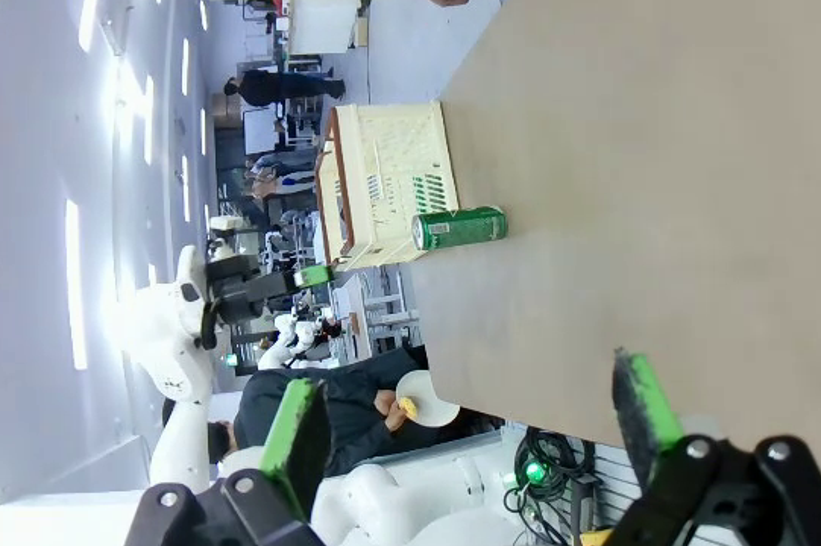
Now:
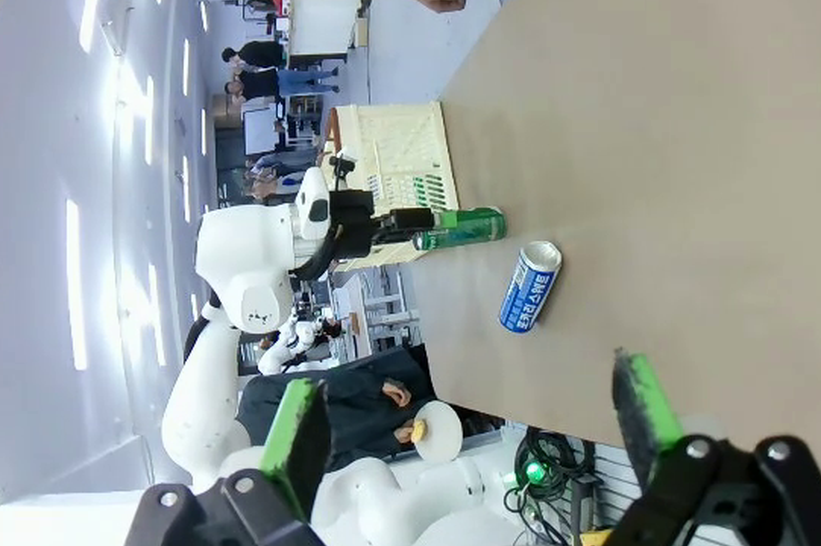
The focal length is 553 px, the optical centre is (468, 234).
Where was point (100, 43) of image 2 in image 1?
[100, 42]
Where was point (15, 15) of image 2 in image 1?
[15, 15]
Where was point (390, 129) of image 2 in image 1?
[390, 129]
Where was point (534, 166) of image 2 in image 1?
[534, 165]
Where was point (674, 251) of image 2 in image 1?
[674, 250]
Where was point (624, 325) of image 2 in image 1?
[624, 324]
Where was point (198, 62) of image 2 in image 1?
[197, 62]
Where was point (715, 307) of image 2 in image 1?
[715, 306]
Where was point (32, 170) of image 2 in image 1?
[32, 170]
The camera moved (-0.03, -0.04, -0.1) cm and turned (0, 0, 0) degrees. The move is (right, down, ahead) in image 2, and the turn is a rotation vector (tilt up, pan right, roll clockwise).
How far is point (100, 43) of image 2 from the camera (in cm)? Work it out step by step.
In image 1: (100, 42)
Lens distortion: too large to triangulate
Estimated depth ~ 279.9 cm
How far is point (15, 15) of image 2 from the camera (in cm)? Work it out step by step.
In image 1: (15, 15)
Lens distortion: too large to triangulate
Estimated depth ~ 186.3 cm
